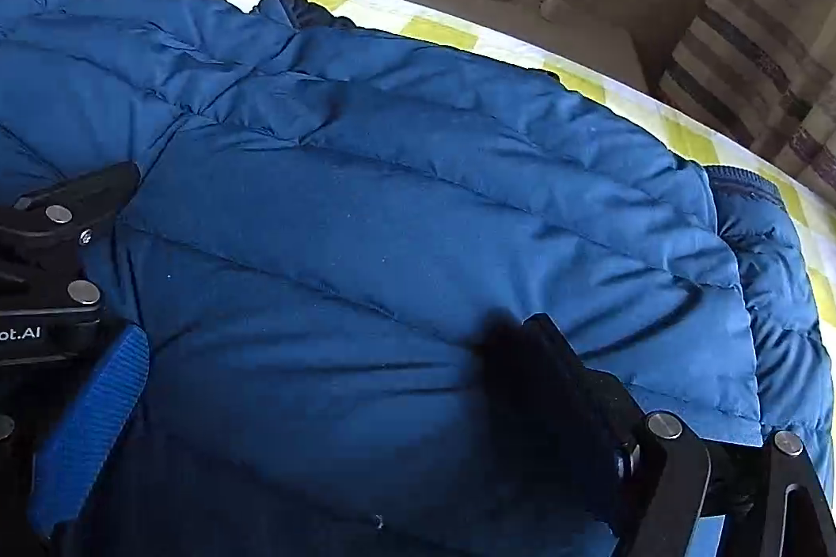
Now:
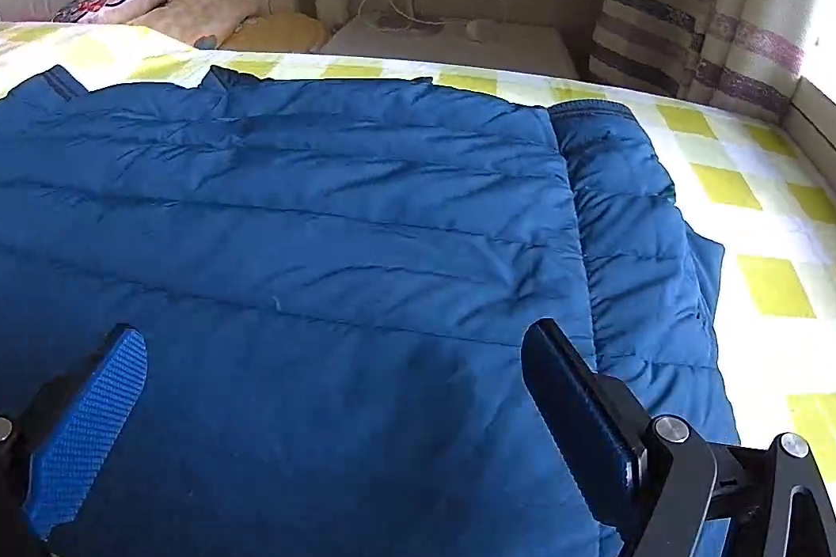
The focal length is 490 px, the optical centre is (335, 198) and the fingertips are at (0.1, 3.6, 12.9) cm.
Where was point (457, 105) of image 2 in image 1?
[619, 141]
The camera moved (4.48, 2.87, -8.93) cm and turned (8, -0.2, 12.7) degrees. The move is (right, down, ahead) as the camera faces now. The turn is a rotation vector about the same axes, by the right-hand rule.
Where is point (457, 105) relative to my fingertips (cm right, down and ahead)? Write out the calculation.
Same point in image 1: (619, 141)
Lens distortion: too large to triangulate
Depth ≈ 27.2 cm
Right of the camera ≈ 7.0 cm
Down from the camera ≈ -5.4 cm
Offset = (right, down, depth) - fingertips = (7.0, -5.4, 27.2) - (0.1, 3.6, 12.9) = (6.9, -9.0, 14.3) cm
Between the fingers? no
